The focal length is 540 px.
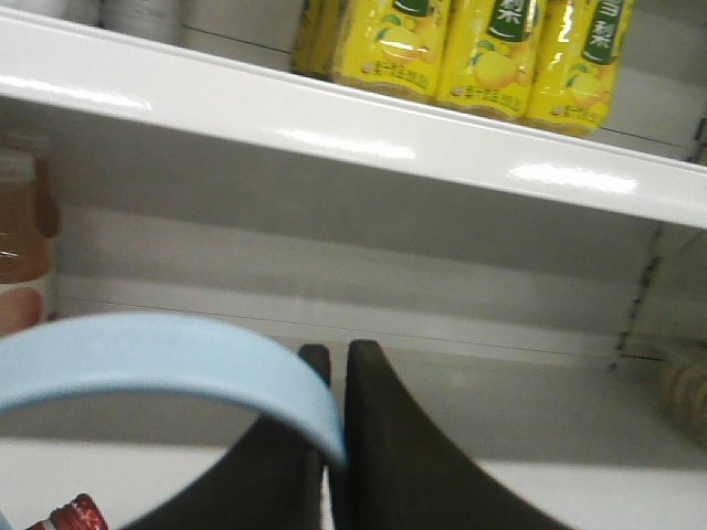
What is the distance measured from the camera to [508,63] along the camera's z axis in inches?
13.38

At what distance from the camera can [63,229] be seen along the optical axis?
1.946 ft

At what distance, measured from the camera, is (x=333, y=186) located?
63.1 centimetres

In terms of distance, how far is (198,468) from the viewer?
418mm

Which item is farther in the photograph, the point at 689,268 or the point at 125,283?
the point at 689,268

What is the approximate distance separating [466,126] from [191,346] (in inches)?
8.08

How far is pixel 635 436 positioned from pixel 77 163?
2.278ft

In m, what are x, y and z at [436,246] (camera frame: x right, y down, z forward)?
(0.121, 0.007, 0.682)

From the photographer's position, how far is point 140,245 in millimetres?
617

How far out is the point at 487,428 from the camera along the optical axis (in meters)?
0.577

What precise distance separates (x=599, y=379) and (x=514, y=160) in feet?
1.992

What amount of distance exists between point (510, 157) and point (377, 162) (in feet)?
0.221

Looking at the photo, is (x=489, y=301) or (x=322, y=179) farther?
(x=489, y=301)

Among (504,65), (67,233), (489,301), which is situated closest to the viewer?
(504,65)

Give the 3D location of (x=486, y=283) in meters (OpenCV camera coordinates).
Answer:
(0.191, 0.056, 0.714)

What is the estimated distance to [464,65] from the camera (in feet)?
1.115

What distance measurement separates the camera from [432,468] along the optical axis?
0.231 feet
